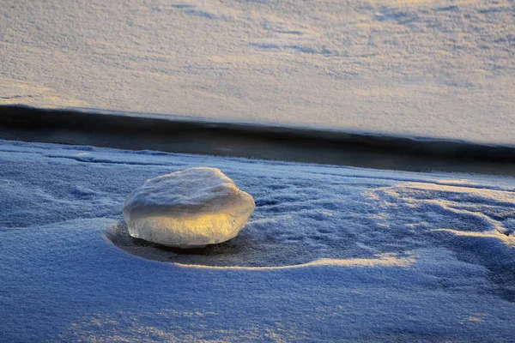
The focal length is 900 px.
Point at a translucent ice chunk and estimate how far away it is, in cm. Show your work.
Location: (187, 208)
Endpoints: (124, 213), (254, 205)
Span in pixels = √((254 − 124)² + (213 − 205)²) = 130 px
True span ≈ 38.0 cm
Depth = focal length × true span ÷ span in pixels = 900 × 38.0 ÷ 130 = 263.1 cm
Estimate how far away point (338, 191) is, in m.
3.079
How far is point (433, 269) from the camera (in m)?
2.488
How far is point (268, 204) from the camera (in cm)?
296.8
